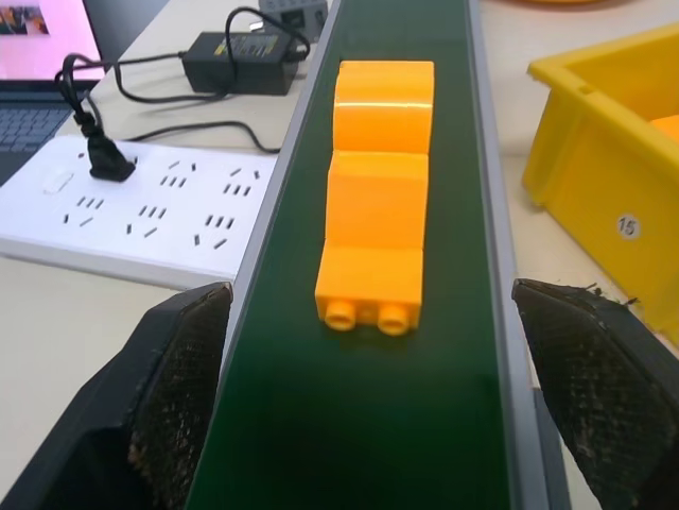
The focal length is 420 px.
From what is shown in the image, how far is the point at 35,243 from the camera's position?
0.775ft

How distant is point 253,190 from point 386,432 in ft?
0.55

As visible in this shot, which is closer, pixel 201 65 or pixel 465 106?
pixel 465 106

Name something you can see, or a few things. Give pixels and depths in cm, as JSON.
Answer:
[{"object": "orange-yellow block", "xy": [379, 191], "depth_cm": 12.3}]

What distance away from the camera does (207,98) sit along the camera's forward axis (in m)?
0.34

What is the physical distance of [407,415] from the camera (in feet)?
0.36

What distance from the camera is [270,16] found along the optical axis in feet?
1.20

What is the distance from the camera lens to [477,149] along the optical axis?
17.7 cm

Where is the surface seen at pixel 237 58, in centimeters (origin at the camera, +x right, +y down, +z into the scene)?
(-8.0, -15.4, 32.6)

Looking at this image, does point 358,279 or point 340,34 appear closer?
point 358,279

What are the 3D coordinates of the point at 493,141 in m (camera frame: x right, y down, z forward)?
(0.066, -0.049, 0.181)

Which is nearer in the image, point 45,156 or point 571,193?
point 571,193

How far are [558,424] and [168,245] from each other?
198mm

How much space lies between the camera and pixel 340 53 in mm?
227

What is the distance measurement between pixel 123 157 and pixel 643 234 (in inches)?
11.12

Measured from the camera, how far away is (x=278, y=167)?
17.3cm

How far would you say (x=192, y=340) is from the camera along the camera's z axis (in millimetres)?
77

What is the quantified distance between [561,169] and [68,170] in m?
0.30
